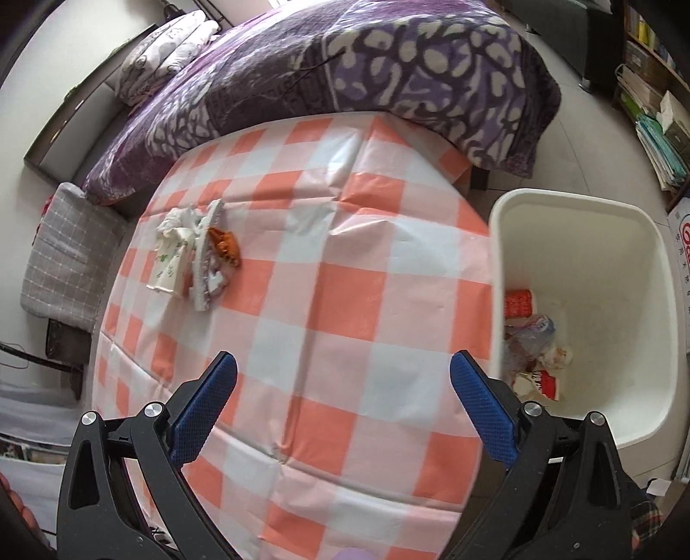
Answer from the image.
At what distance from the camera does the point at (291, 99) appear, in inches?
I'd estimate 13.4 in.

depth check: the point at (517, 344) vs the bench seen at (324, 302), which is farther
Probably the point at (517, 344).

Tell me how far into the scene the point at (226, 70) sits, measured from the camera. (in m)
Approximately 0.364 m.

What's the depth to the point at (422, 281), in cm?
19.7 cm.

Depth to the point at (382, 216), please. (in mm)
229 mm.

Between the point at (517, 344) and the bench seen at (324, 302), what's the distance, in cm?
Best guess: 31.8 cm.

